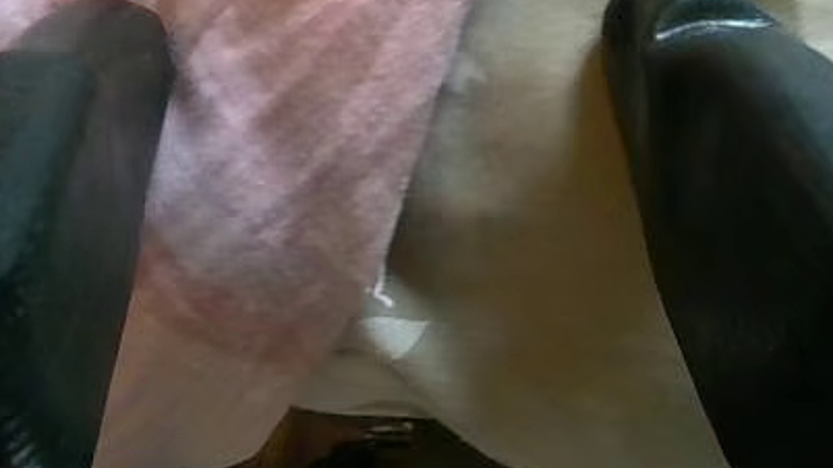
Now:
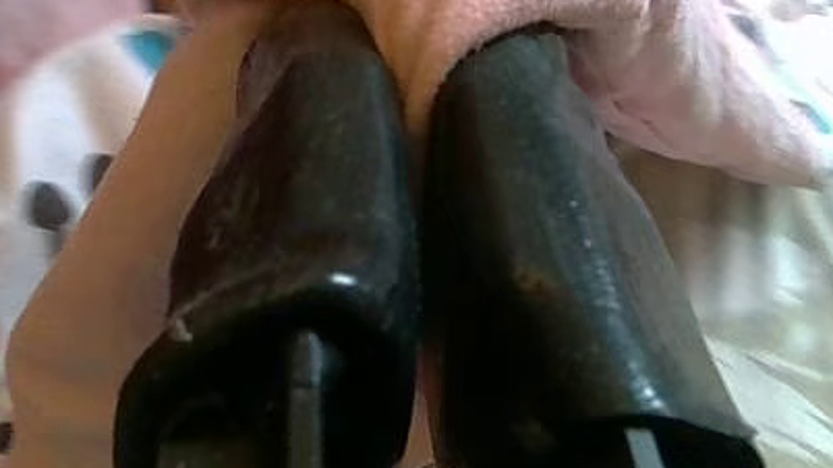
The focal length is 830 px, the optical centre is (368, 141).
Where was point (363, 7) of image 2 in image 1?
moved
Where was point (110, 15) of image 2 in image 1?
out of view
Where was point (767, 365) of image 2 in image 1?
out of view
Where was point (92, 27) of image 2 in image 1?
out of view
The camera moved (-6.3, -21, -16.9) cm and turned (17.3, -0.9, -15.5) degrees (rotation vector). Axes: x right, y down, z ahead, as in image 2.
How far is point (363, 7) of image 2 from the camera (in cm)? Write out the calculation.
Match in image 1: it moved, so can't triangulate
Estimated depth ≈ 7.6 cm
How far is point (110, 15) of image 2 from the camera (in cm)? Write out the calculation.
Match in image 1: out of view, so can't triangulate
Estimated depth ≈ 35.1 cm
